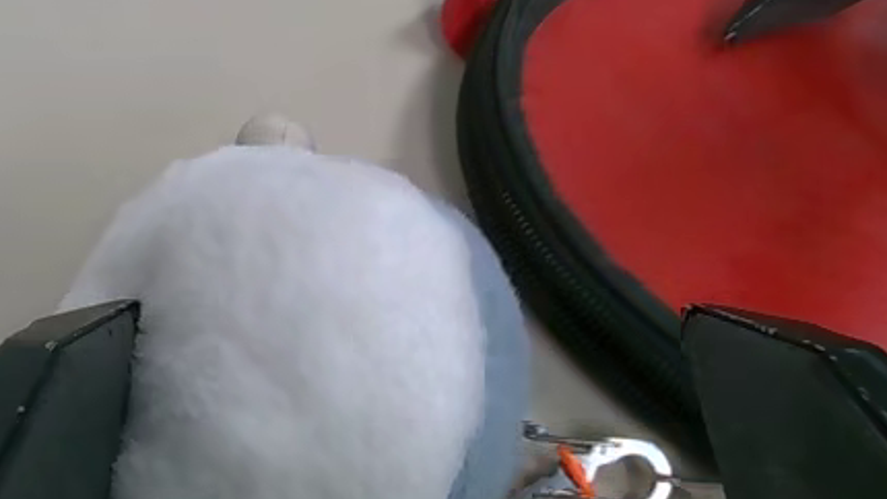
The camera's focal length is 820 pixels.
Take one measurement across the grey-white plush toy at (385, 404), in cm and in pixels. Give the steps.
Physical span: about 4.9 cm
Edges: (131, 416), (527, 398)
Apparent span = sqrt((527 - 131)^2 + (416 - 398)^2) = 396 px
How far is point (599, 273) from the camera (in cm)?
15.7
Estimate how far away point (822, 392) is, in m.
0.073
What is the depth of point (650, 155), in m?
0.190
